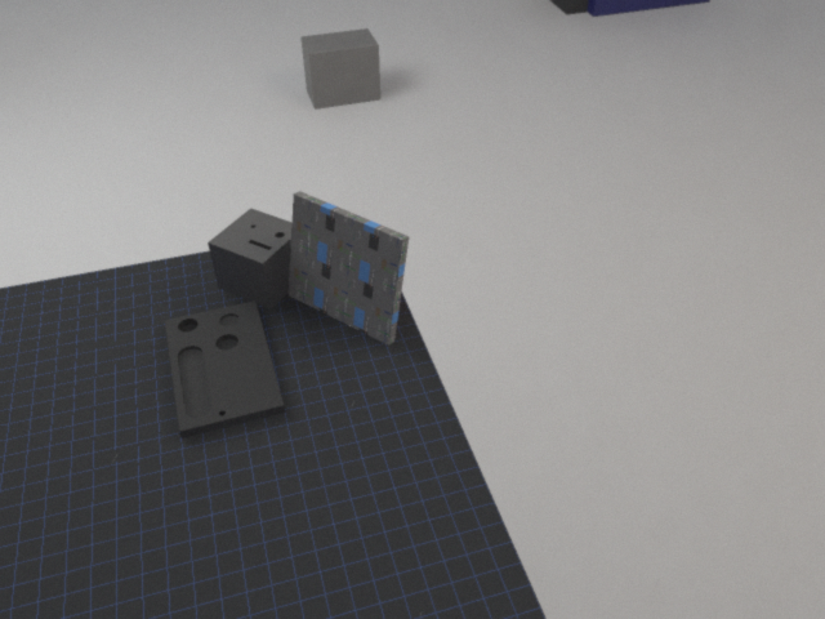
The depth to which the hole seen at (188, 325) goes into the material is 0.9cm.
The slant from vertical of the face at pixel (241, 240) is 90 degrees.
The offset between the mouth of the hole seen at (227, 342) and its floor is 0.7cm.
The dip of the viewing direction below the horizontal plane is 42 degrees.
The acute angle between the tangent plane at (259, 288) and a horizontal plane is 90 degrees.
